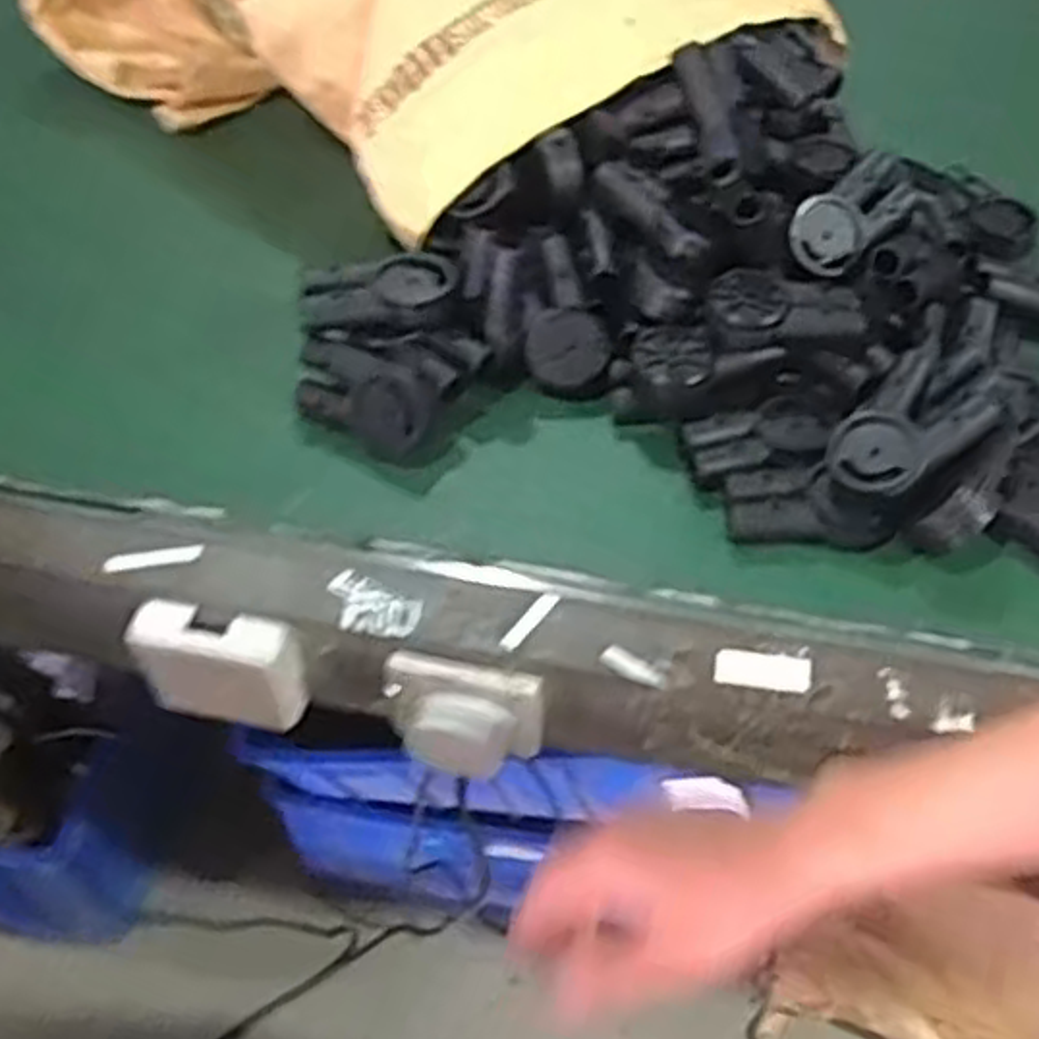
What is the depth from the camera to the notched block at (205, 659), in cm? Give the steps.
Edge pixels: (124, 645), (308, 683)
Real size across the view ≈ 10.8 cm
Size in pixels = sqrt((308 - 124)^2 + (683 - 645)^2) = 188 px
Focal length ≈ 1130 px
Depth = focal length * real size / size in pixels = 1130 * 10.8 / 188 = 64.9 cm
